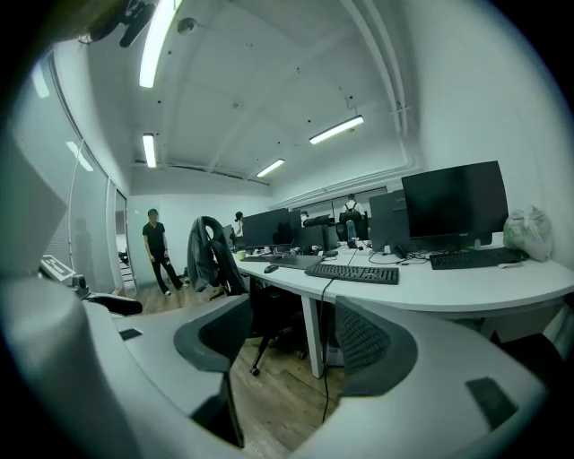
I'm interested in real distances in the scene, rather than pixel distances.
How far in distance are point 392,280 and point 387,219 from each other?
0.496 m

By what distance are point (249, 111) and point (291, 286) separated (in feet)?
9.889

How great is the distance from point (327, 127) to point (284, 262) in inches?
138.21

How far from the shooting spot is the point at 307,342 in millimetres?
971

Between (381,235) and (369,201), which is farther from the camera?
(369,201)

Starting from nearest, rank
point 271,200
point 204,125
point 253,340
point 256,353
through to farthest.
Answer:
point 256,353
point 253,340
point 204,125
point 271,200

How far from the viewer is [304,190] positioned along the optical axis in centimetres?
434.7

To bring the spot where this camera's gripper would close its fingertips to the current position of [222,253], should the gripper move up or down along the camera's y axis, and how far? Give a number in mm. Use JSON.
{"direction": "down", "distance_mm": 77}

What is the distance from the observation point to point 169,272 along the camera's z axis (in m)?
2.468

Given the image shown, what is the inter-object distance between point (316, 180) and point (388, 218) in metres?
3.536

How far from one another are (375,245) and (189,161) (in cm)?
476.8

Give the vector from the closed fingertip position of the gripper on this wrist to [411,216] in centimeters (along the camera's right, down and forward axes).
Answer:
(68.4, -12.4, 48.9)

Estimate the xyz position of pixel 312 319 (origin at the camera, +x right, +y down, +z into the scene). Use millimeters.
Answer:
(123, 455, 605)

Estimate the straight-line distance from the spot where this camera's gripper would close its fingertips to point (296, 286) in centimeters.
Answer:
54.8

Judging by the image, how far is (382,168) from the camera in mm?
2716

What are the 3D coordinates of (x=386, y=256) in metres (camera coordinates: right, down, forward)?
(0.611, 0.172, 0.733)

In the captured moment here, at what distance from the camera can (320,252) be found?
1077 millimetres

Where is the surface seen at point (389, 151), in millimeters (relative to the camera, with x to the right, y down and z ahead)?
(2380, -1819, 2489)

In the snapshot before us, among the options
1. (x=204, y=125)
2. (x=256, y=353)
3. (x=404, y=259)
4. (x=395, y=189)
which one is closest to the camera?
(x=404, y=259)

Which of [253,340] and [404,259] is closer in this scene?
[404,259]

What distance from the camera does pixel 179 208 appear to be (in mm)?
3151

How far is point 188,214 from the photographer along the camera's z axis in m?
3.307

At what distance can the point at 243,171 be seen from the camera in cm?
451.6

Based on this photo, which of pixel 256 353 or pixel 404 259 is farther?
pixel 256 353

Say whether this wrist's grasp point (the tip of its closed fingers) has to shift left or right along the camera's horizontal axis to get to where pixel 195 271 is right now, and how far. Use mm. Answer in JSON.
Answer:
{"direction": "left", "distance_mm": 584}

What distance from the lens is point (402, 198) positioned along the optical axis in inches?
32.17

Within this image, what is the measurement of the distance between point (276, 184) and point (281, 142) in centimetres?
189.7
